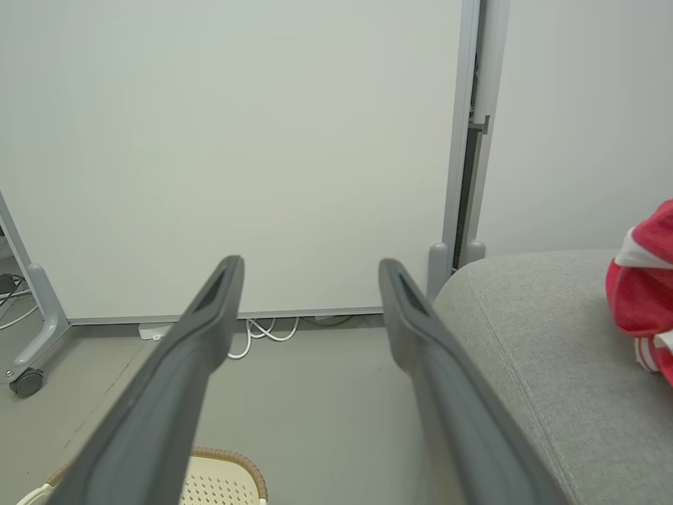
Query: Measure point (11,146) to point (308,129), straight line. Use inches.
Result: Approximately 24.3 inches.
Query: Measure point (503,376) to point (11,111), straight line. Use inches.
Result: Approximately 36.9 inches.
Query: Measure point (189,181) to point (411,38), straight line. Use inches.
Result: Approximately 19.5 inches.
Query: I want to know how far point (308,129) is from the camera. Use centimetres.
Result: I'd say 65.3 centimetres.
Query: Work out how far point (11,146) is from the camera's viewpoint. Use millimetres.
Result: Around 644 millimetres.
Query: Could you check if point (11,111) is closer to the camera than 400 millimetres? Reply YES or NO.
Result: NO
